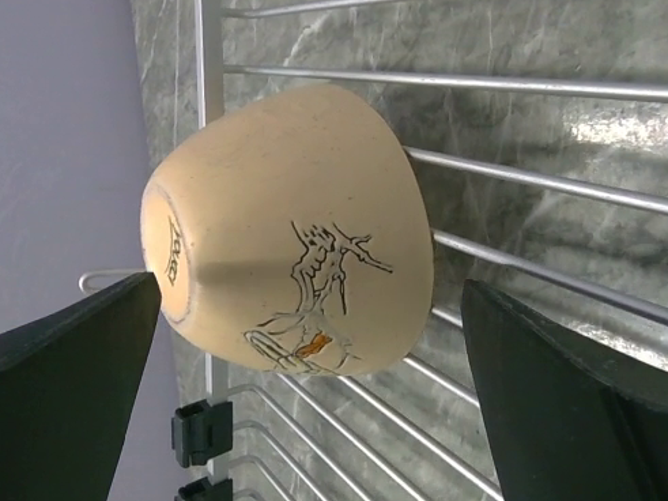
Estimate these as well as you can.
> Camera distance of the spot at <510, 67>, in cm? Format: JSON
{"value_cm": 18.1}
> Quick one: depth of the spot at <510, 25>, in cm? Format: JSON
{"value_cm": 17.8}
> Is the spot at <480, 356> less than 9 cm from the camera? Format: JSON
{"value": false}
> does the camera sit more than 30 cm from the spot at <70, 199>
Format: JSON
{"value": true}
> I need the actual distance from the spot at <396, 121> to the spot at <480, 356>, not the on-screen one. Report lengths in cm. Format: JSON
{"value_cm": 12.9}
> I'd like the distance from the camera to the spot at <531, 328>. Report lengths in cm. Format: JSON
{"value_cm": 10.3}
